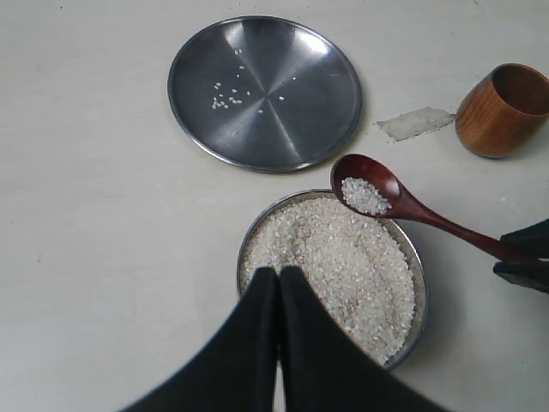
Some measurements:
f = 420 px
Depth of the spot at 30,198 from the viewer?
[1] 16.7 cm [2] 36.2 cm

[2] 36.2 cm

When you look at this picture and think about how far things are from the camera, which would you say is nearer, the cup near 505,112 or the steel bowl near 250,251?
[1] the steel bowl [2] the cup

[1] the steel bowl

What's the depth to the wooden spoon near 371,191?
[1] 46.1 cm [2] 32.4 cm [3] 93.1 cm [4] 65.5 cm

[2] 32.4 cm

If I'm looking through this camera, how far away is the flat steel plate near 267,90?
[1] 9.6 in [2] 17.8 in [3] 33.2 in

[2] 17.8 in

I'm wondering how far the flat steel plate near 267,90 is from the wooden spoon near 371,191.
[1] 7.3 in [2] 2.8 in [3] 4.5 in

[1] 7.3 in

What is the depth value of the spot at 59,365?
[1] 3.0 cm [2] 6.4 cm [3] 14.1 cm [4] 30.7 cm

[4] 30.7 cm

